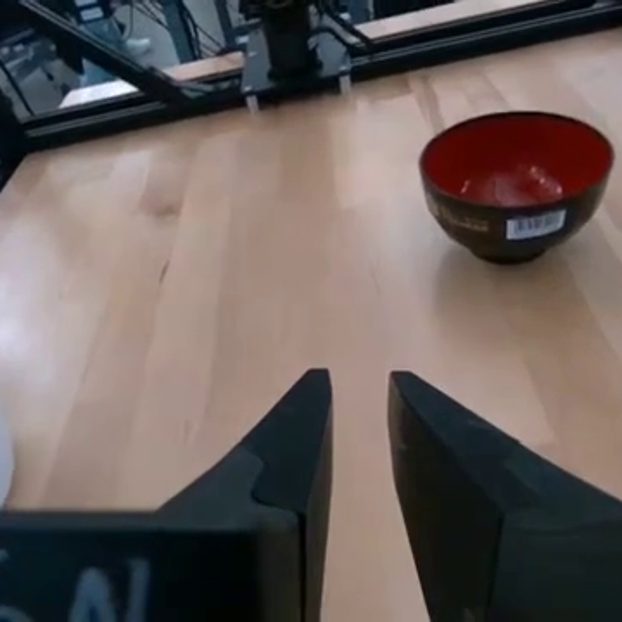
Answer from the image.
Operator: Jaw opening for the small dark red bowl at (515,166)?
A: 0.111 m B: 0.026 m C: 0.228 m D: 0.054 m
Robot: A
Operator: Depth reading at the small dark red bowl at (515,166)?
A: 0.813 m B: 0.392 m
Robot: B
